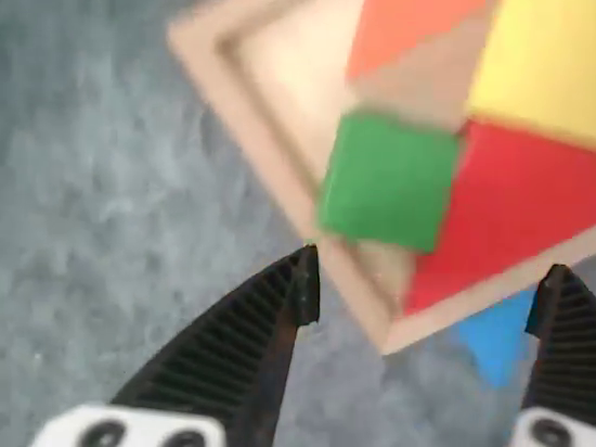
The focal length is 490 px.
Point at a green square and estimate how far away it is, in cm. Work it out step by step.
Position in the image: (385, 181)
Endpoints: (328, 164), (448, 200)
Size in pixels = √((448 - 328)² + (200 - 164)²) = 125 px
Actual size ≈ 3.7 cm
Distance = focal length × actual size / size in pixels = 490 × 3.7 / 125 = 14.5 cm
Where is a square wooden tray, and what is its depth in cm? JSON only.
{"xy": [287, 174], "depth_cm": 14.5}
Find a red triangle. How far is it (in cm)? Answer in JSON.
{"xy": [531, 208], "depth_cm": 14.9}
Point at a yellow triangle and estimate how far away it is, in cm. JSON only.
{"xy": [574, 47], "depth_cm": 13.7}
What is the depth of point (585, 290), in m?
0.109
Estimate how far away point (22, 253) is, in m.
0.155
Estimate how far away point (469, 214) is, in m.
0.148
